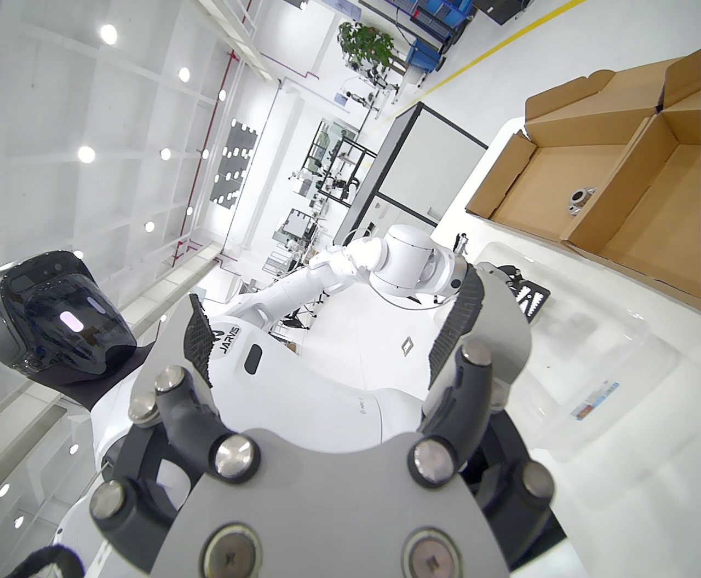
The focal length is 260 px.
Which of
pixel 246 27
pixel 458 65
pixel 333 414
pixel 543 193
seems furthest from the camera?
pixel 246 27

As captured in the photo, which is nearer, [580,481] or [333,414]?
[580,481]

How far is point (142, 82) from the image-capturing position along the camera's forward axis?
3351 mm

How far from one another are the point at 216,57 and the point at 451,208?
5766 millimetres

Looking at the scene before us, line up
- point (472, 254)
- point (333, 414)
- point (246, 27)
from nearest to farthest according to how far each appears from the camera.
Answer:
point (333, 414) < point (472, 254) < point (246, 27)

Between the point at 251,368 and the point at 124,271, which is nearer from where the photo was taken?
the point at 251,368

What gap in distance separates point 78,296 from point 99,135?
13.691 ft

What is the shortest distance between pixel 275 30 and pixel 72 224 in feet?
16.266

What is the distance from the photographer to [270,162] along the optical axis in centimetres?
564.6

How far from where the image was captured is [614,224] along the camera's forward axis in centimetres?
36.1

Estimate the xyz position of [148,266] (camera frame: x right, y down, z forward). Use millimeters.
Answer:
(-3623, -280, 5056)

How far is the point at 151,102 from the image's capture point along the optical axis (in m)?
3.627

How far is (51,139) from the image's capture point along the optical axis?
263.9 centimetres

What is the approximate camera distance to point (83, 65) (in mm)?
2571

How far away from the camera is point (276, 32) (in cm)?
485.8

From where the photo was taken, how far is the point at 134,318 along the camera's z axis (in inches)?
189.00

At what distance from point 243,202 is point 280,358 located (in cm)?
602.7

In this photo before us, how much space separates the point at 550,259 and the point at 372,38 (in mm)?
5461

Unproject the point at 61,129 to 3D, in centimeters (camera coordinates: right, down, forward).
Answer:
(-301.3, -167.6, 268.8)

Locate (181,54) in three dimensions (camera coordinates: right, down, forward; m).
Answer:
(-2.276, -3.367, 3.688)

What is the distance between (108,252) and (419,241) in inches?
210.00

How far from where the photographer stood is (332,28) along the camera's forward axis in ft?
15.395

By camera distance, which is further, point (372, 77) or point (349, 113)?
point (349, 113)
